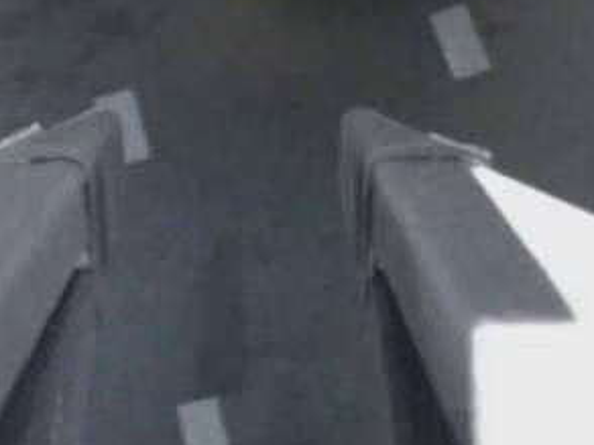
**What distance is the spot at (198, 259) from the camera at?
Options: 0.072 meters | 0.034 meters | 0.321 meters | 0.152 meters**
0.321 meters

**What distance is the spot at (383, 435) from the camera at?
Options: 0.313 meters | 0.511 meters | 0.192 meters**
0.313 meters

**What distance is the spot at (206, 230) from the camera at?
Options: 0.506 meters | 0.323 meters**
0.323 meters

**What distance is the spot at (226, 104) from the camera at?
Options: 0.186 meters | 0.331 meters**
0.331 meters

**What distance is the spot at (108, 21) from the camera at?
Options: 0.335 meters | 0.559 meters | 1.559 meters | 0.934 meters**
0.335 meters

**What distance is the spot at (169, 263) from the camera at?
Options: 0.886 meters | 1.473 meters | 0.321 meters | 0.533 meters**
0.321 meters

